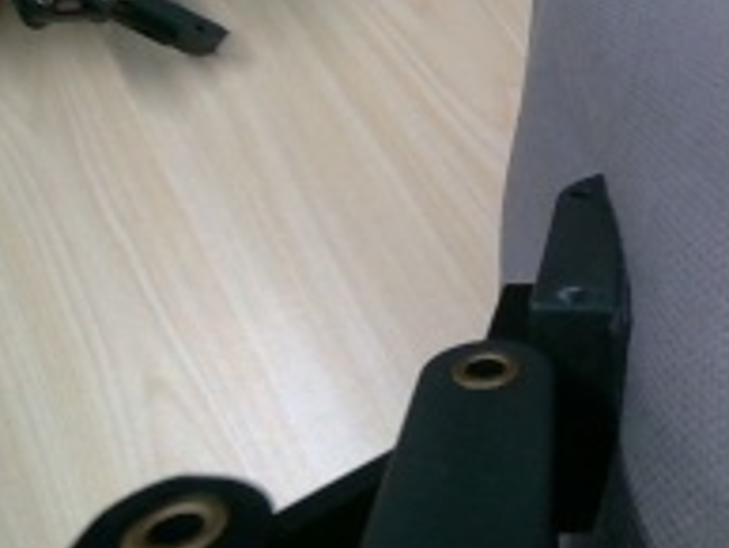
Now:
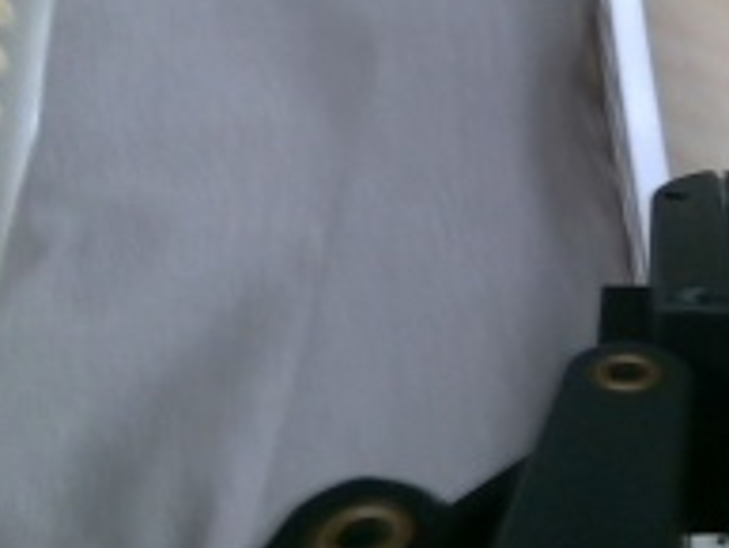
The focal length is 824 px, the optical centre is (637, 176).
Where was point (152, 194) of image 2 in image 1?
out of view
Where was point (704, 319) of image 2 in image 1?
on the gripper
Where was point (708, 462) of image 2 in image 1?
on the gripper
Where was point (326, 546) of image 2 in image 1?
on the gripper
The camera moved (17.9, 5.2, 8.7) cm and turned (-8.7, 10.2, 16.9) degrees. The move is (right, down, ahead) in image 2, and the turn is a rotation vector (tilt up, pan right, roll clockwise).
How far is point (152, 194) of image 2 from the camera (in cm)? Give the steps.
Same point in image 1: out of view, so can't triangulate
Depth ≈ 20.1 cm
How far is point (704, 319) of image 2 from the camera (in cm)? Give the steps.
Same point in image 1: it moves with the camera, so can't triangulate
Depth ≈ 7.5 cm
